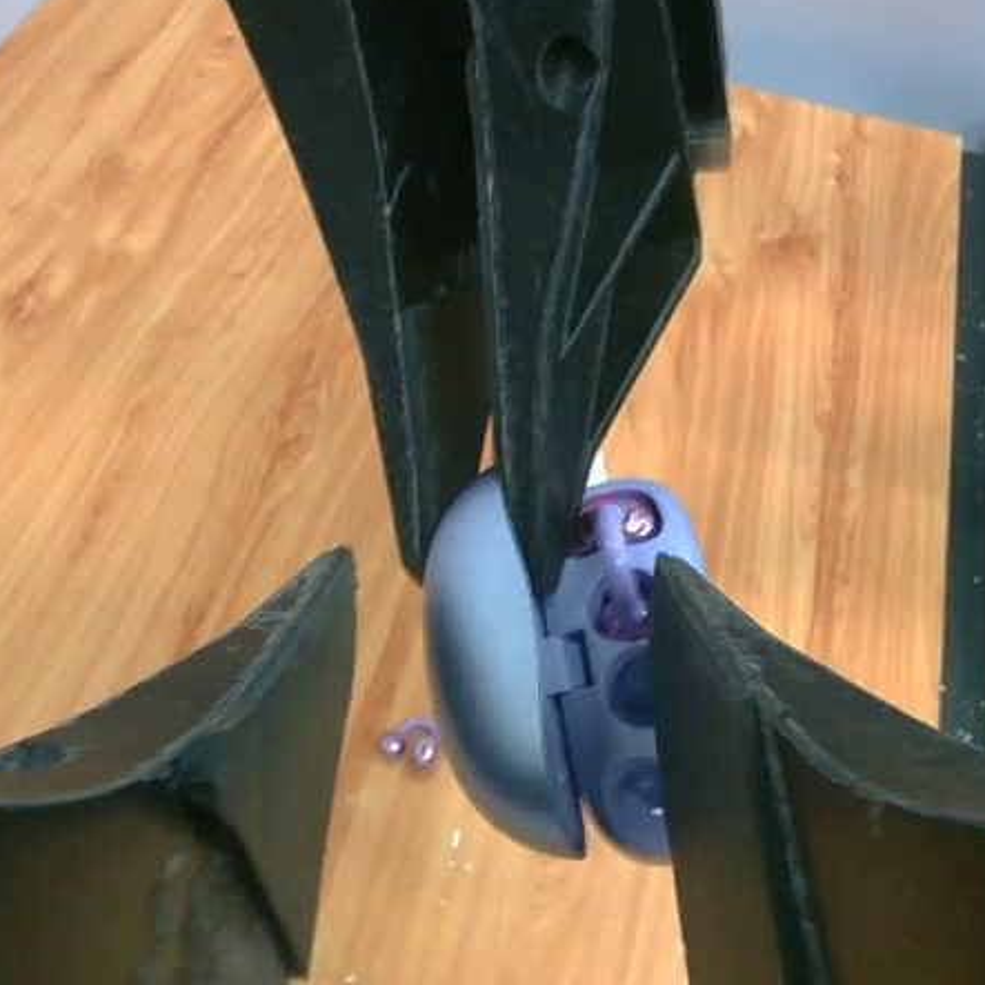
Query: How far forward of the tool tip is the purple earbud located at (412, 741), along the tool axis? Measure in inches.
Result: 4.0 in
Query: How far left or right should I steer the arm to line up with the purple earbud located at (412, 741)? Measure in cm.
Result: left 4.5 cm
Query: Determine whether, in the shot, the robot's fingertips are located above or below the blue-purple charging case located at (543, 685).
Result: above
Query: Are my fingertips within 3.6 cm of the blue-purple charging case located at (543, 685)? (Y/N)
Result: Y
